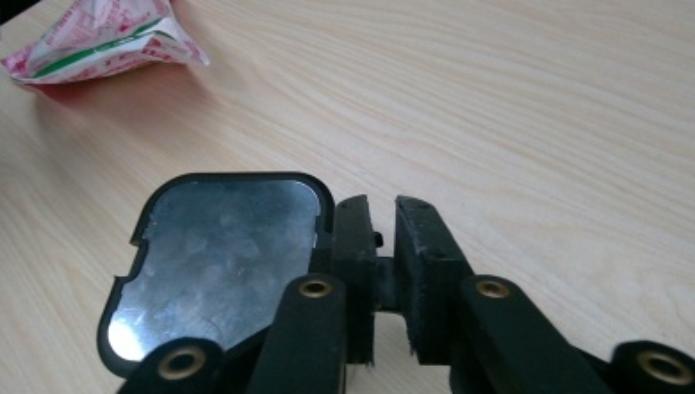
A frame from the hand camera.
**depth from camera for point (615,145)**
Around 23.2 cm

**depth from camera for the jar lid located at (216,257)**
Around 13.0 cm

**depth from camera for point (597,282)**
Around 19.4 cm

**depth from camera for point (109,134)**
Around 29.5 cm

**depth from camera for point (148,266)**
Around 13.0 cm

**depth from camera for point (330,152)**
Around 25.8 cm

